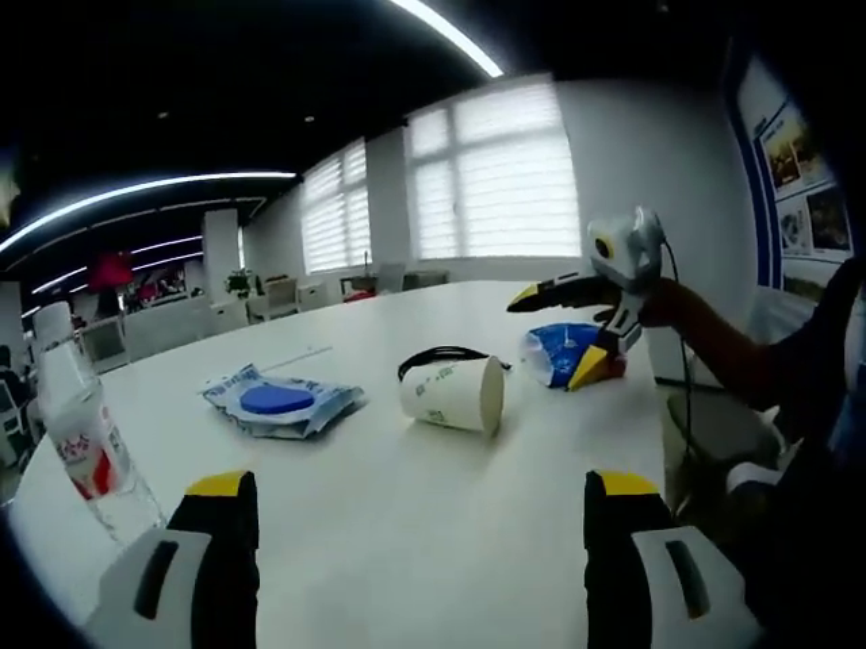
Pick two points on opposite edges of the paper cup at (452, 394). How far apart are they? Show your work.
Physical size: about 5.8 cm
Edge pixels: (452, 361), (452, 426)
Apparent size = 426 - 361 = 65 px
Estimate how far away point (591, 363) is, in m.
0.23
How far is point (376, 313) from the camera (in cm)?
93.1
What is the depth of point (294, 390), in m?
0.34
